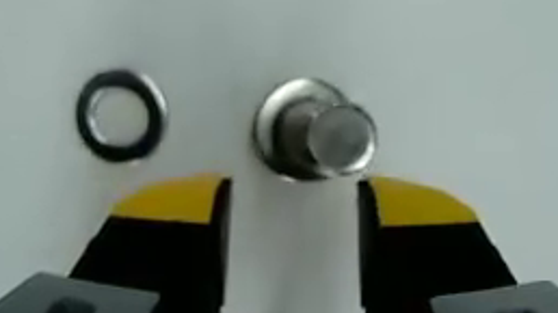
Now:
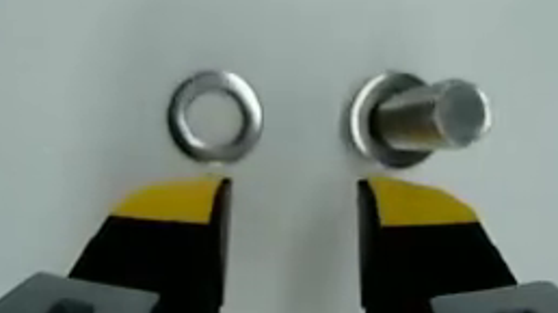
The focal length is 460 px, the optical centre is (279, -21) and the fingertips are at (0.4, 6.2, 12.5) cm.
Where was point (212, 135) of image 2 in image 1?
[118, 132]
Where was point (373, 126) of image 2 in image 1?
[276, 138]
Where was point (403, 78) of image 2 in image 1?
[322, 88]
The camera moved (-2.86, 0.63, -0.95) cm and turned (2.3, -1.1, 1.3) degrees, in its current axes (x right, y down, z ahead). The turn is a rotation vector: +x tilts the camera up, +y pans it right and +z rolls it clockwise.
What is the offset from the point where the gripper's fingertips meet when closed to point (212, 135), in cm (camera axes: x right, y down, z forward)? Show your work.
In image 1: (118, 132)
Lens distortion: too large to triangulate
Depth by eye ≈ 16.3 cm
Right of the camera ≈ -2.5 cm
Down from the camera ≈ 5.8 cm
Offset = (right, down, depth) - fingertips = (-2.5, 5.8, 16.3) - (0.4, 6.2, 12.5) = (-2.9, -0.4, 3.8) cm
Between the fingers? no
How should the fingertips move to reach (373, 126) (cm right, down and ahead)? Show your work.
In image 1: (276, 138)
Lens distortion: small
Corrected for the turn = (276, 138) rotated by (-2.3, 1.1, -1.3) degrees = (289, 159)
Disparity in x = 289 - 373 = -84 px
Pixels from centre = 289 - 279 = 10 px
Depth = (focal length · move right - pixels from centre · move ahead) / disparity = (460 · (-2.86) - 10 · (-0.95)) / (-84) = (-1315.6 - (-9.5)) / (-84) = -1306.1 / (-84) = 15.5 cm
Right of the camera ≈ 3.4 cm
Down from the camera ≈ 5.2 cm
Offset = (right, down, depth) - fingertips = (3.4, 5.2, 15.5) - (0.4, 6.2, 12.5) = (3.0, -1.0, 3.0) cm
Between the fingers? no
